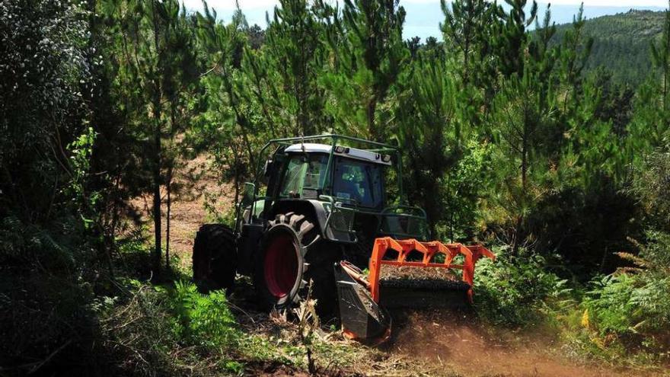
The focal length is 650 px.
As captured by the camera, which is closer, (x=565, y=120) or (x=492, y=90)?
(x=565, y=120)

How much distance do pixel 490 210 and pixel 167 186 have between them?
5.55m

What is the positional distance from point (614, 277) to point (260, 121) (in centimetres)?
868

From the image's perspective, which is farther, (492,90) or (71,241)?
(492,90)

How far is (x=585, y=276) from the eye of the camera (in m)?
10.8

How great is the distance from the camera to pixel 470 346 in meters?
6.86

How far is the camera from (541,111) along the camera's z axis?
9.66 metres

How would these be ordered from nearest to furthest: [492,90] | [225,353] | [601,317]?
[225,353], [601,317], [492,90]

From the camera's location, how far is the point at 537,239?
35.2ft

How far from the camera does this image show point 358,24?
1119cm

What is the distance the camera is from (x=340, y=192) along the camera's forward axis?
838 cm

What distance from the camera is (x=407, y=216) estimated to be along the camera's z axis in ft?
27.3

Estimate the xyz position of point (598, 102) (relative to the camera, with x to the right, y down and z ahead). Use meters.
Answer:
(4.84, -1.58, 12.00)

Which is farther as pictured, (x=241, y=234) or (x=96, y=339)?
(x=241, y=234)

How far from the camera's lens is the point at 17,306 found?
4.96 m

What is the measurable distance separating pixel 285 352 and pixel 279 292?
2.09 meters

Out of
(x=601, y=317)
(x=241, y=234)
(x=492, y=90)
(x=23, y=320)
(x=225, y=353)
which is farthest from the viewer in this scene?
(x=492, y=90)

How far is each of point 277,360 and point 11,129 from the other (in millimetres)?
3118

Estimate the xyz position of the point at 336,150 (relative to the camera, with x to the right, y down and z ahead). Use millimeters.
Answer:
(24, -479, 8227)

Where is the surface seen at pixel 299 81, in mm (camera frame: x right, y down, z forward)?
(-770, -2334, 14227)

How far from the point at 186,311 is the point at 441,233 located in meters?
6.37

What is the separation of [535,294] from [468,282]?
88.2 inches

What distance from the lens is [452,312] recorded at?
288 inches
